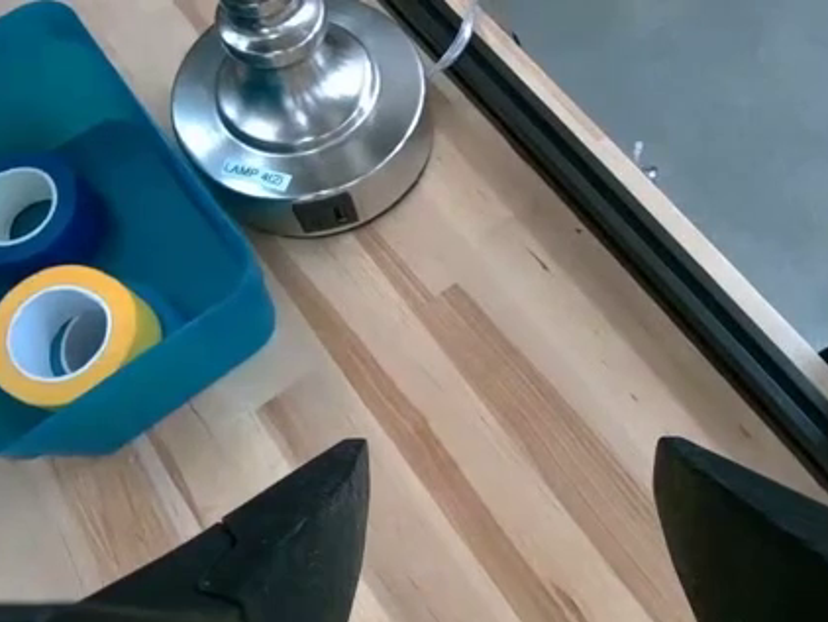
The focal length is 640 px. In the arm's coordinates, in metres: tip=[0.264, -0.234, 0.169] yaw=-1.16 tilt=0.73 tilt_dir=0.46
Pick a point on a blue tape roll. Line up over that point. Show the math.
Blue tape roll: at (20, 242)
Where the gripper would land: (504, 551)
Error right in the picture ≈ -0.225 m
Error up in the picture ≈ 0.135 m
Picture right, in the arm's axes = (cos(yaw), sin(yaw)) = (cos(-1.16), sin(-1.16)) = (0.399, -0.917)
Picture up, in the arm's axes = (-sin(yaw), cos(yaw)) = (0.917, 0.399)
Move = error right × picture right + error up × picture up = -0.225 × (0.399, -0.917) + 0.135 × (0.917, 0.399) = (0.034, 0.260) m
Goal = tip + move = (0.264, -0.234) + (0.034, 0.260) = (0.298, 0.026) m
Length of the move = √(0.034² + 0.260²) = 0.262 m
Lined up to begin with (within 0.02 m)? 0.262 ≥ 0.02, so no
